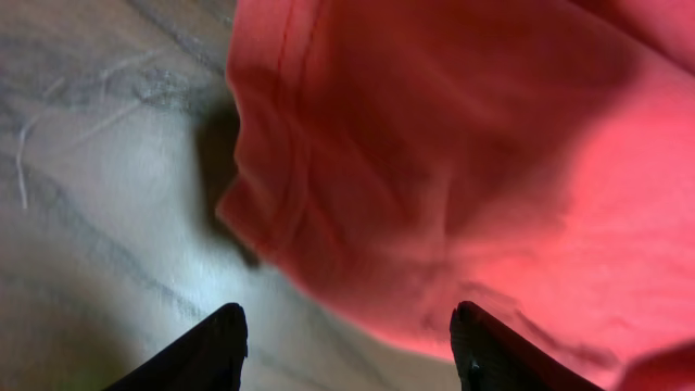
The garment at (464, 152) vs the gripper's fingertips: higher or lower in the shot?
Higher.
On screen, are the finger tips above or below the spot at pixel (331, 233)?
Below.
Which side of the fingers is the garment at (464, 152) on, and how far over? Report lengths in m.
0.035 meters to the right.
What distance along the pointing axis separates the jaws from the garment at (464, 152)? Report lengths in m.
0.029 meters.
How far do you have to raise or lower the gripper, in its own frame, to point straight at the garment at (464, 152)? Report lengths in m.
0.038 meters up.
